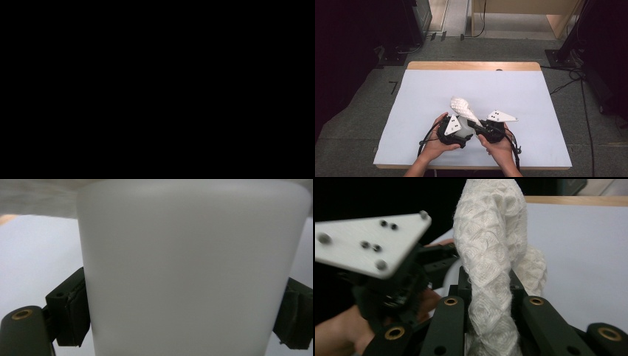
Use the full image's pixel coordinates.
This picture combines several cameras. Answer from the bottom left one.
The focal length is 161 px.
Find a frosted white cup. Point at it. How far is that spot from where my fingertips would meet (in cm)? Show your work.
Where the fingertips would meet: at (170, 270), depth ≈ 11.2 cm
Frosted white cup: at (192, 267), depth ≈ 5.1 cm
Ahead = object depth - fingertip depth = 5.1 - 11.2 = -6.1 cm
Right of the fingertips ≈ 0.2 cm
Down from the fingertips ≈ -0.2 cm
Distance = sqrt(ahead^2 + right^2 + down^2) = sqrt((-6.1)^2 + 0.2^2 + (-0.2)^2) = 6.1 cm
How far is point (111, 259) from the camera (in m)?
0.06
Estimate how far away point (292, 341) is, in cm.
7.1
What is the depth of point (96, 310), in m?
0.07
